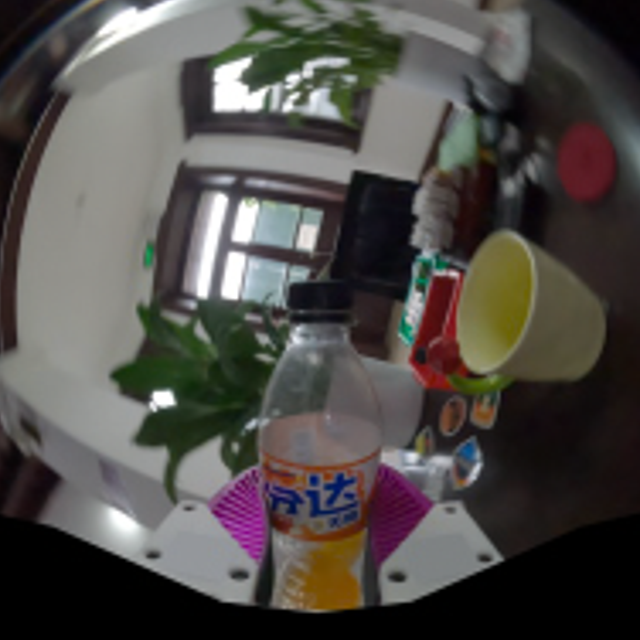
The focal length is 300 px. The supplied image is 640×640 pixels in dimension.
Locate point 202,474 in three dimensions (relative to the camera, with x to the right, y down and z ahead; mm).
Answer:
(-508, 657, 1081)

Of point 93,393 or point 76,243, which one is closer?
point 93,393

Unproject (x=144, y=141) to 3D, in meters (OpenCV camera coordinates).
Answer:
(-2.071, -2.196, 2.573)

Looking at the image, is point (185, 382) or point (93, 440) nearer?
point (185, 382)

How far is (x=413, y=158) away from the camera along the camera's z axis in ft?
9.730

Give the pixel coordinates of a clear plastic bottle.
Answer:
(321, 457)

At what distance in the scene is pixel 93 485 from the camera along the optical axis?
105.5 centimetres

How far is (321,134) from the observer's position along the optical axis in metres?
2.994

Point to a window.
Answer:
(267, 229)

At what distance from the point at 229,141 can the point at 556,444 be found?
398.9 centimetres

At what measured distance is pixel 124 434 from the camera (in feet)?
3.716

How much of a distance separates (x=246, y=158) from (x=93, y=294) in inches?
93.50

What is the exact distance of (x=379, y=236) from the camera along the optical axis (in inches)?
35.32

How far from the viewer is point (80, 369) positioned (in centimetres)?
240.5

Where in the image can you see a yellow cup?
(519, 304)

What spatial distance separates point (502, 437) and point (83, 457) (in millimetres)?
1681

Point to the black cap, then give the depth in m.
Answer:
[321,304], 0.105 m

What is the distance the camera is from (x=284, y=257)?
3.803 meters

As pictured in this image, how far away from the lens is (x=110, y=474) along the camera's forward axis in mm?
998

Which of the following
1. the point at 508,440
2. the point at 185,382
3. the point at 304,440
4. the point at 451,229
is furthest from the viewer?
the point at 185,382

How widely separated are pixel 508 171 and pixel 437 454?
0.396 metres
